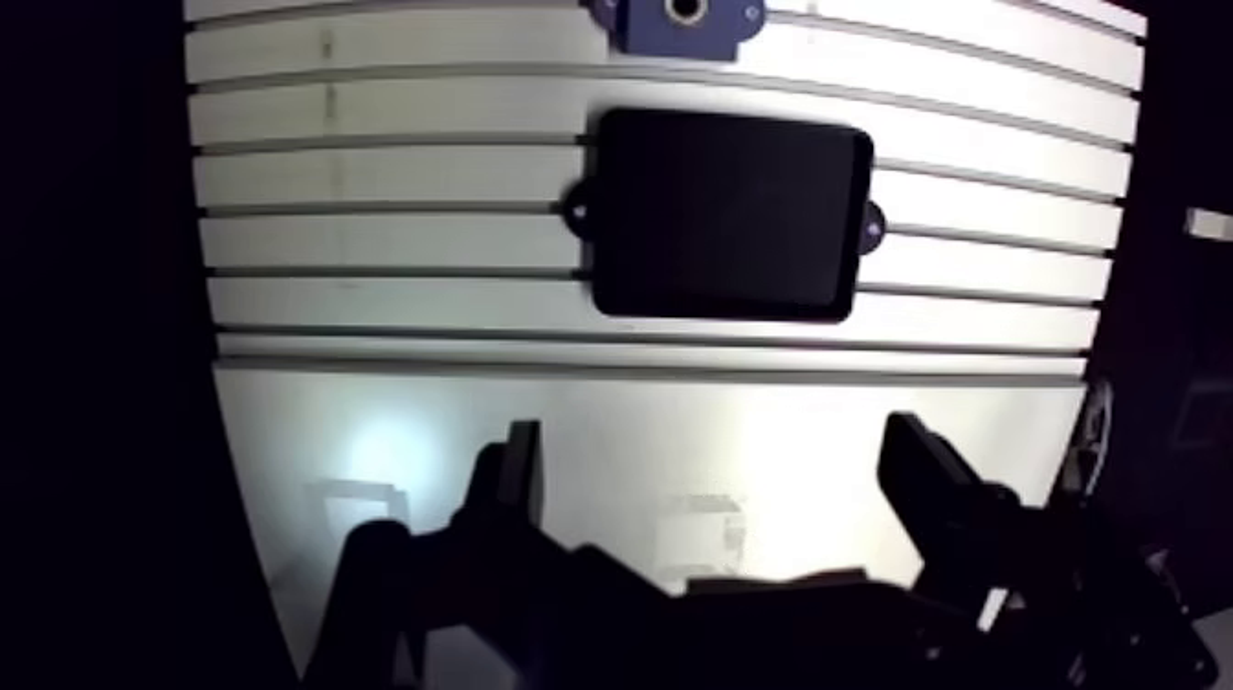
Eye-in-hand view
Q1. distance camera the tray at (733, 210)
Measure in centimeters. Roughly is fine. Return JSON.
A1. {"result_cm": 49}

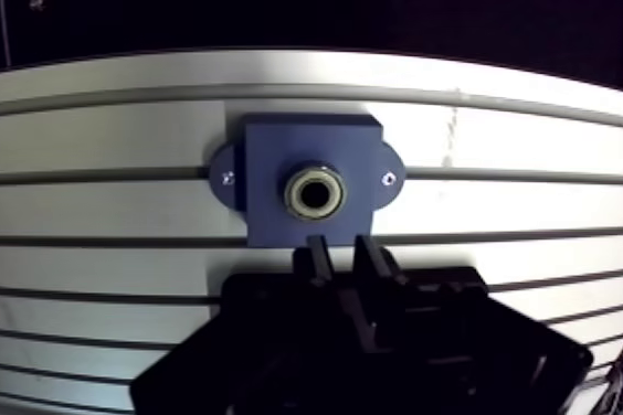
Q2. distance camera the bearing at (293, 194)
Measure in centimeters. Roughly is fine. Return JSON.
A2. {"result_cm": 23}

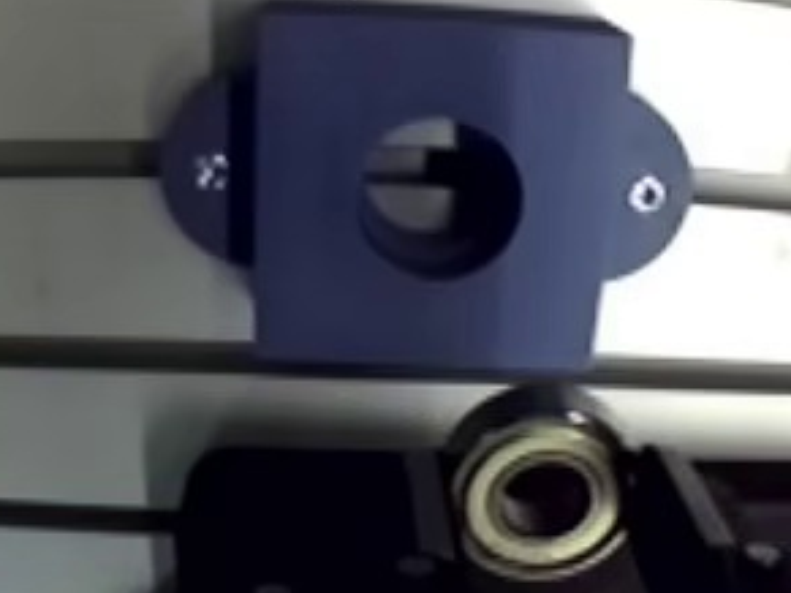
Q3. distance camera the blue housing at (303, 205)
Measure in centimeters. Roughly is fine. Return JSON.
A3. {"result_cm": 21}

